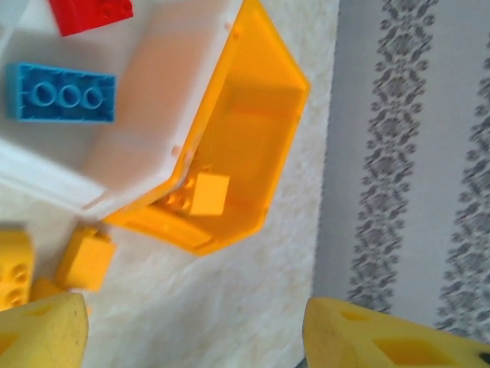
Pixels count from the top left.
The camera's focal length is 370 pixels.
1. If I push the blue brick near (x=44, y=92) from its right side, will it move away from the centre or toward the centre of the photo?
away from the centre
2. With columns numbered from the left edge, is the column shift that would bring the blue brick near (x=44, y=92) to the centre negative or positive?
positive
